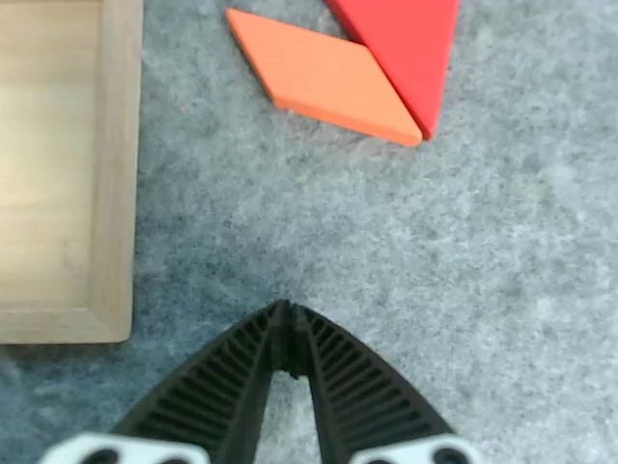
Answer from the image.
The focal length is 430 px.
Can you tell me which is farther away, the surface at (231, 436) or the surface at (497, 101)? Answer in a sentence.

When the surface at (231, 436) and the surface at (497, 101) are compared by camera distance, the farther is the surface at (497, 101).

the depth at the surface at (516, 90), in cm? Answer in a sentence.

Along the camera's viewing axis, the surface at (516, 90) is 14.7 cm out.

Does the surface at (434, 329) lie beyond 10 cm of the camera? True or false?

True

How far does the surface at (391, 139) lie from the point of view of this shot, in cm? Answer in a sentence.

The range from the camera to the surface at (391, 139) is 14.1 cm.

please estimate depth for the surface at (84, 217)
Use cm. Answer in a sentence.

From the viewpoint of this photo, the surface at (84, 217) is 13.4 cm away.

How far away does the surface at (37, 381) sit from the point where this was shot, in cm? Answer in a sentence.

Along the camera's viewing axis, the surface at (37, 381) is 13.1 cm out.

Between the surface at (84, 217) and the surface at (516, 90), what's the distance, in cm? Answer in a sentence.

The surface at (516, 90) lies at a distance from the surface at (84, 217) of about 14.5 cm.

